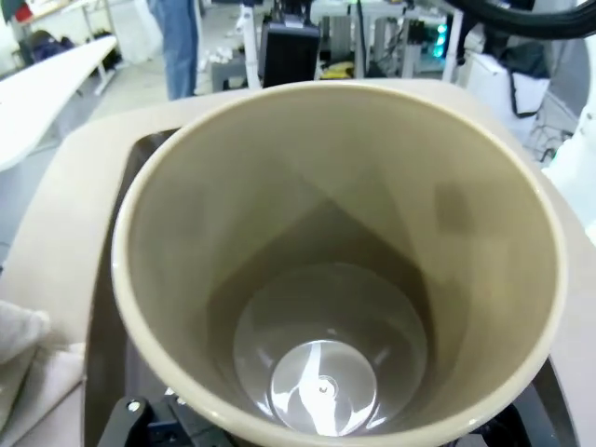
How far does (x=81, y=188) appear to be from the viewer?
30.2 cm

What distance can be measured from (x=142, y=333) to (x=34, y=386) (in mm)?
208

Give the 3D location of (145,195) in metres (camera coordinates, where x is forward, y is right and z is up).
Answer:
(0.096, -0.049, 0.015)

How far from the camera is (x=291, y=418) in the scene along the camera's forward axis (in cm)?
14.8

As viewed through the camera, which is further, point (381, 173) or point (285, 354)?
point (285, 354)

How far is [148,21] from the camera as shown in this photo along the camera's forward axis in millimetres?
2549

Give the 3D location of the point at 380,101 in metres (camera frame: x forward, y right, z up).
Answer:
(0.121, 0.029, 0.054)

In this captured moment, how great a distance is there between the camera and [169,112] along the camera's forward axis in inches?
15.55

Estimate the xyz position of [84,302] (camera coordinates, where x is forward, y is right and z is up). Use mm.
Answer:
(220, -171, -47)

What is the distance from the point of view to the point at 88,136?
36.9cm

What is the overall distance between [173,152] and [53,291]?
0.216 metres

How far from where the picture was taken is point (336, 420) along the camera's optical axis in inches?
5.82

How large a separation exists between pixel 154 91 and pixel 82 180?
261.4cm

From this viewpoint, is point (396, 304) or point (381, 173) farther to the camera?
point (396, 304)

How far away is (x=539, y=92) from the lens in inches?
58.89

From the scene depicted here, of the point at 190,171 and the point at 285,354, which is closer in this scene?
the point at 190,171

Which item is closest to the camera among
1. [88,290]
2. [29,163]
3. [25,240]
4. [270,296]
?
[270,296]

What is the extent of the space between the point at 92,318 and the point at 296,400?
140mm

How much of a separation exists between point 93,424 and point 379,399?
0.163 m

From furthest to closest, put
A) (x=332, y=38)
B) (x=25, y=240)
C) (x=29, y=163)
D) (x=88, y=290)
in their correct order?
(x=332, y=38)
(x=29, y=163)
(x=25, y=240)
(x=88, y=290)

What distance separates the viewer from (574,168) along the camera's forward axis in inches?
15.66

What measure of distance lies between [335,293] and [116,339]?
0.486 ft

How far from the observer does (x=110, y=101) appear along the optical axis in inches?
93.17
